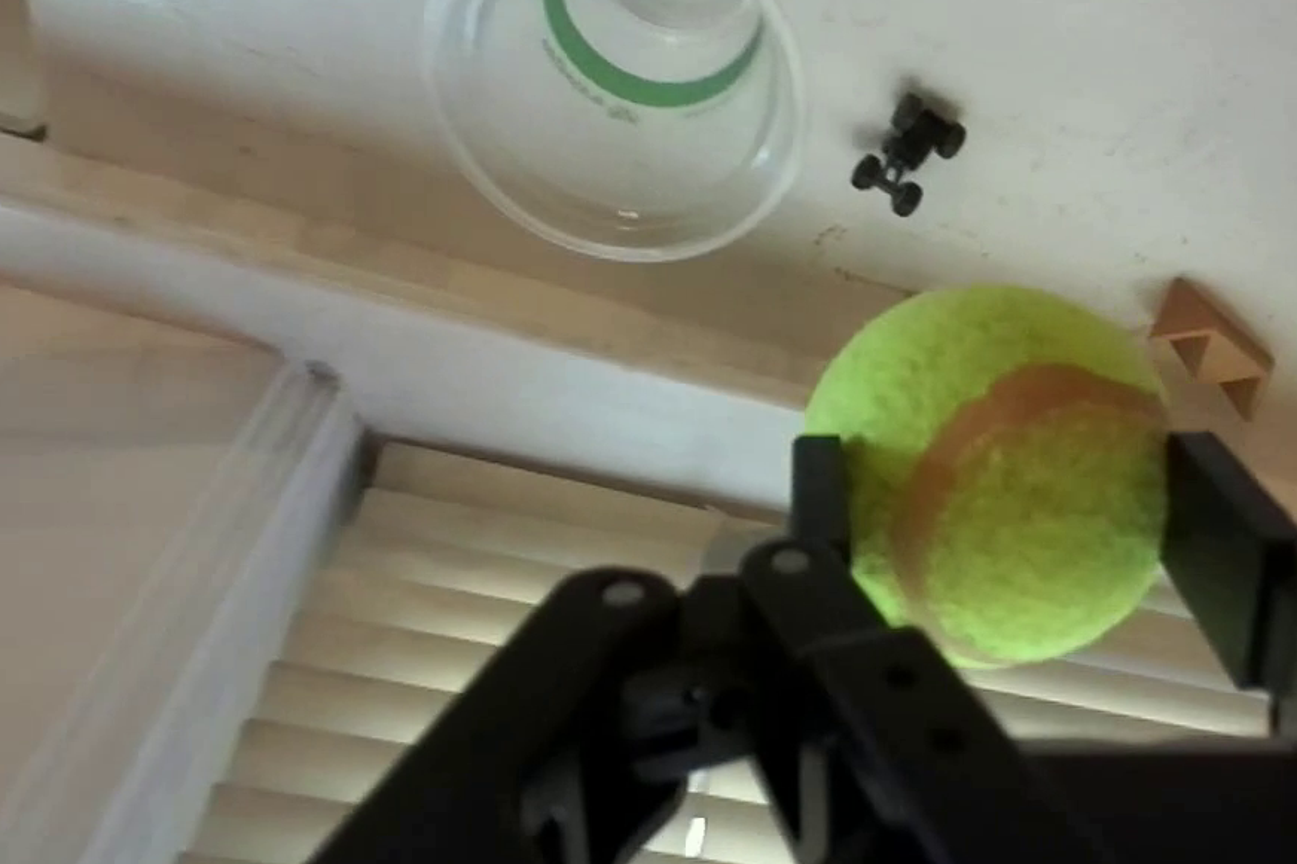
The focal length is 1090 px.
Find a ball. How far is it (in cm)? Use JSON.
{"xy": [986, 394], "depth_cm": 15.5}
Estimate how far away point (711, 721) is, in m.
0.117
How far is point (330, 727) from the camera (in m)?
0.339
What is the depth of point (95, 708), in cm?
27.4
